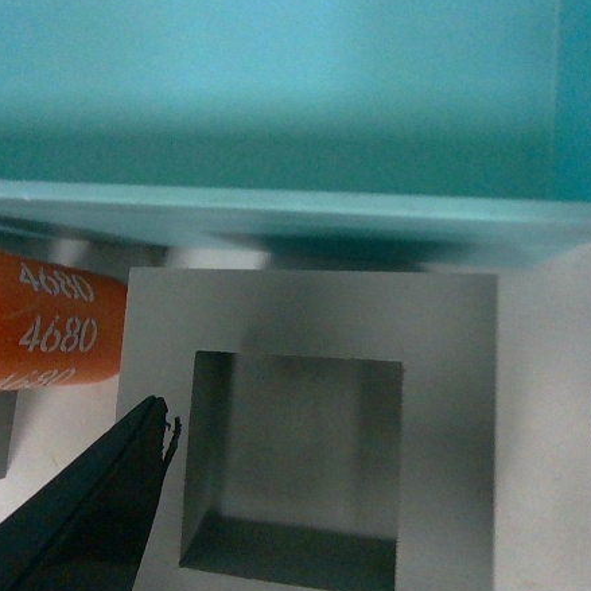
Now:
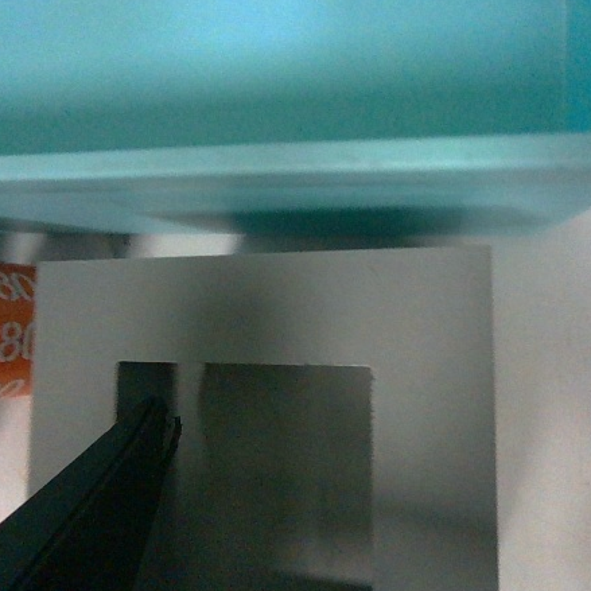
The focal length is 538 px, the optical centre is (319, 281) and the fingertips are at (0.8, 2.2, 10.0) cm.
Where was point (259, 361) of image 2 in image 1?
[314, 354]
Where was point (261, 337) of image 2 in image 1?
[317, 336]
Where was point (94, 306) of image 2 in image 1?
[175, 305]
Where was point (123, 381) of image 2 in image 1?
[197, 366]
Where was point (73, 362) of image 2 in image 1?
[155, 350]
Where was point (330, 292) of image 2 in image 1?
[372, 304]
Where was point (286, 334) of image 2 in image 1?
[336, 334]
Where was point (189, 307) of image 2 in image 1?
[256, 310]
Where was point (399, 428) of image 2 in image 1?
[423, 410]
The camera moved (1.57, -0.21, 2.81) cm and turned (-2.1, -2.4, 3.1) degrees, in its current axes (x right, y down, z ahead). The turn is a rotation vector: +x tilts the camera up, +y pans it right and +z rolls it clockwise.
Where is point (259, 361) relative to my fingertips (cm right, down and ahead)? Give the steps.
In image 1: (314, 354)
Lens distortion: small
Corrected for the turn = (314, 354) rotated by (2.1, 2.4, -3.1) degrees = (340, 334)
Parallax in x = 340 - 259 = 81 px
Pixels from centre = 340 - 319 = 21 px
Depth = (focal length * move right - pixels from centre * move ahead) / parallax = (538 * 1.57 - 21 * 2.81) / 81 = (844.66 - 59.01) / 81 = 785.65 / 81 = 9.7 cm
Right of the camera = (x - centre x) * depth / focal length = (259 - 319) * 9.7 / 538 = -1.1 cm
Down from the camera = (y - centre y) * depth / focal length = (361 - 281) * 9.7 / 538 = 1.4 cm
From the fingertips = (right, down, depth) - fingertips = (-1.1, 1.4, 9.7) - (0.8, 2.2, 10.0) = (-1.9, -0.8, -0.3) cm
Would the fingertips close on that exact spot? yes
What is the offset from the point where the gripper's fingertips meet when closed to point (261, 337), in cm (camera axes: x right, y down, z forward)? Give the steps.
In image 1: (317, 336)
Lens distortion: small
Corrected for the turn = (317, 336) rotated by (2.1, 2.4, -3.1) degrees = (342, 316)
Parallax in x = 342 - 261 = 81 px
Pixels from centre = 342 - 319 = 23 px
Depth = (focal length * move right - pixels from centre * move ahead) / parallax = (538 * 1.57 - 23 * 2.81) / 81 = (844.66 - 64.63) / 81 = 780.03 / 81 = 9.6 cm
Right of the camera = (x - centre x) * depth / focal length = (261 - 319) * 9.6 / 538 = -1.0 cm
Down from the camera = (y - centre y) * depth / focal length = (337 - 281) * 9.6 / 538 = 1.0 cm
From the fingertips = (right, down, depth) - fingertips = (-1.0, 1.0, 9.6) - (0.8, 2.2, 10.0) = (-1.8, -1.2, -0.4) cm
Would the fingertips close on that exact spot? maybe
